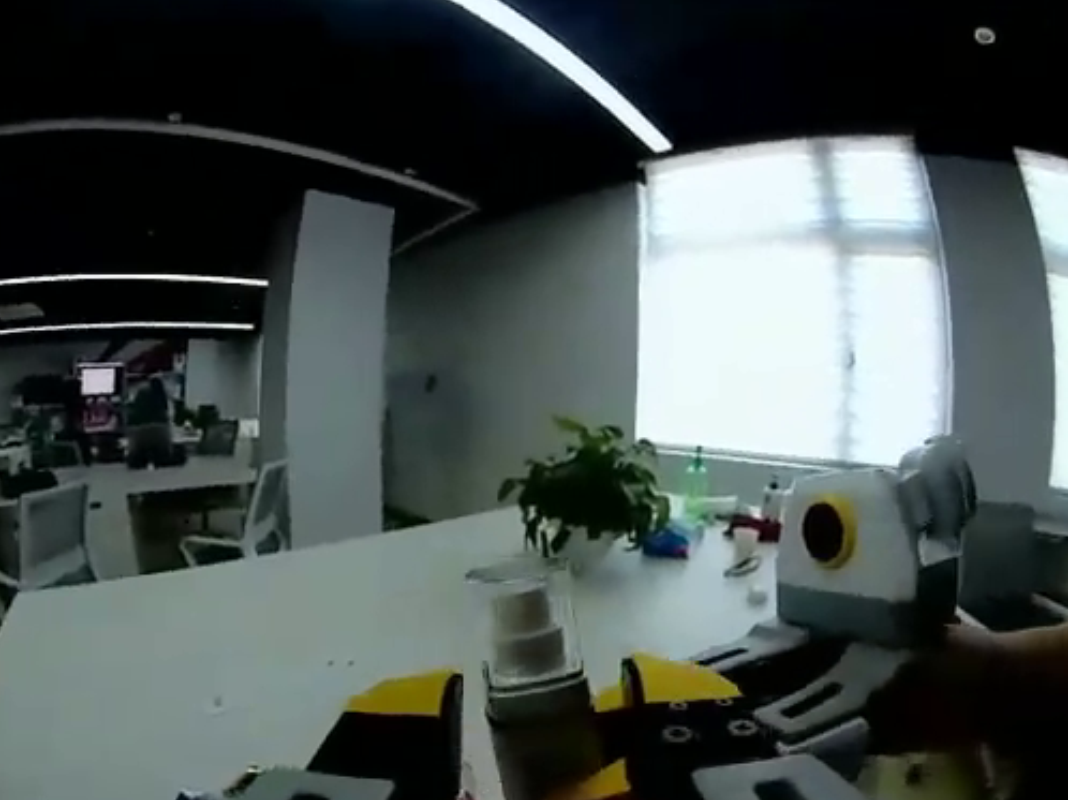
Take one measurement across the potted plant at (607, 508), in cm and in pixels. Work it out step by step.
Actual size ≈ 30.3 cm
Edges: (548, 459), (643, 539)
Size in the image = √((643 − 548)² + (539 − 459)²) = 124 px
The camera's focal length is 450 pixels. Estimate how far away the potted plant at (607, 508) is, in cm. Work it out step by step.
Depth = focal length × actual size / size in the image = 450 × 30.3 / 124 = 110.0 cm
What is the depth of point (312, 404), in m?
2.69
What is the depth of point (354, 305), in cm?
282.3
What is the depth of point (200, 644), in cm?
56.1
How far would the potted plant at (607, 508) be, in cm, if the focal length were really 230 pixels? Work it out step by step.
Depth = focal length × actual size / size in the image = 230 × 30.3 / 124 = 56.2 cm
